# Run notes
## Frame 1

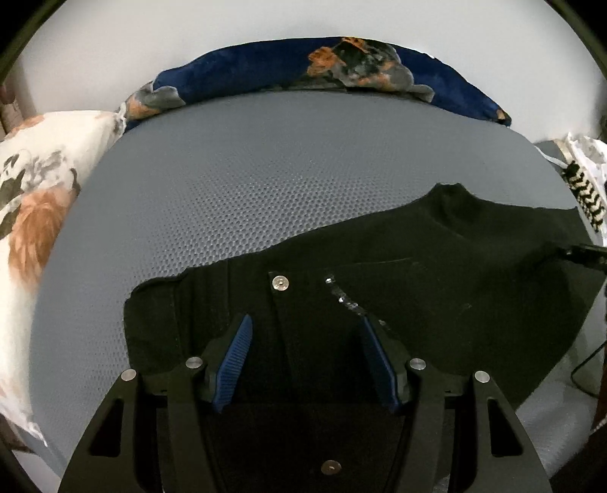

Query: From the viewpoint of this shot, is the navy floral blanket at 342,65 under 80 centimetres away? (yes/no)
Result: Yes
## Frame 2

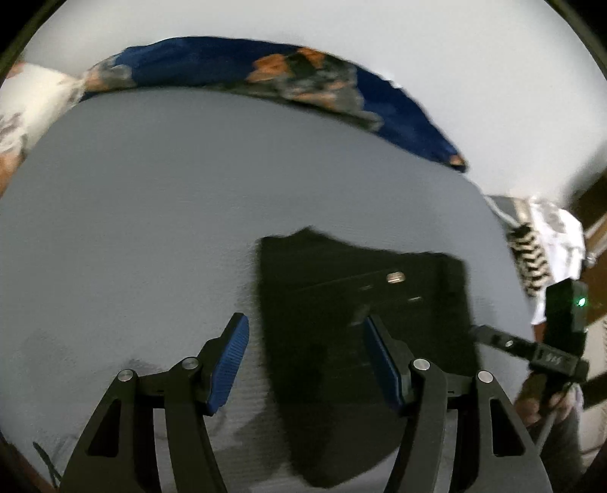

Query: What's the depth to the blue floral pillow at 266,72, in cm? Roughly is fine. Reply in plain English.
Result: Somewhere near 32 centimetres.
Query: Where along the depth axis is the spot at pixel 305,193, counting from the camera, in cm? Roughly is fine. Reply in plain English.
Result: Estimated at 29 centimetres.
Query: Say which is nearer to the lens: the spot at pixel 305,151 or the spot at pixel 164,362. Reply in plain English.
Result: It's the spot at pixel 164,362.
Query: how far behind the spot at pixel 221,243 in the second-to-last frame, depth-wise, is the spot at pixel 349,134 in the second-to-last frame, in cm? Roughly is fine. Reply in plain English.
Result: My estimate is 9 centimetres.
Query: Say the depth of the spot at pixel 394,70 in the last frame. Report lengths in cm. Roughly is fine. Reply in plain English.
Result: It's about 38 centimetres away.
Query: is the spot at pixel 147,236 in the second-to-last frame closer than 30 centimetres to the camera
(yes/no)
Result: Yes
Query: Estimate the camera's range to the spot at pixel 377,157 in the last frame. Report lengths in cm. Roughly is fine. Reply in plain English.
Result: That's 40 centimetres.
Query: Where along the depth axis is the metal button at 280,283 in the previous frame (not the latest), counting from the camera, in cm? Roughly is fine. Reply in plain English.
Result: I'd estimate 15 centimetres.
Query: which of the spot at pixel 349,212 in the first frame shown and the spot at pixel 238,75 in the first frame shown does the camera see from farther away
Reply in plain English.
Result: The spot at pixel 238,75 in the first frame shown is more distant.
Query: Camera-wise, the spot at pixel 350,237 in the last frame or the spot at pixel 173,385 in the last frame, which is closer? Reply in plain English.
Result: It's the spot at pixel 173,385 in the last frame.
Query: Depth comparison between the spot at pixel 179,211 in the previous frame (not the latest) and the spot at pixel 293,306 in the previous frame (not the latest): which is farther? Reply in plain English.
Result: the spot at pixel 179,211 in the previous frame (not the latest)
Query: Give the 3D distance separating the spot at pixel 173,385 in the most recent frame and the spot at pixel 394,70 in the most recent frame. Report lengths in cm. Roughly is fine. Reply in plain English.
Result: I get 62 centimetres.
